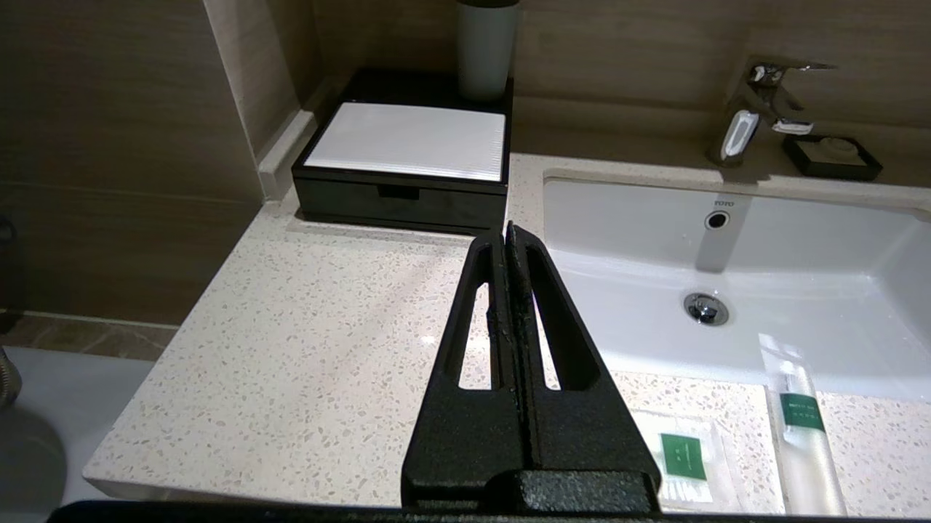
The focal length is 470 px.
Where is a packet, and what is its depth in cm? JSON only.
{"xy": [684, 457], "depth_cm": 32.8}
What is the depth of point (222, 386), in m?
0.361
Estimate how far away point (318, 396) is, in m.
0.359
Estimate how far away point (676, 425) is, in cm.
34.4
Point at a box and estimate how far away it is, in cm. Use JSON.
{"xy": [403, 168], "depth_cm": 46.7}
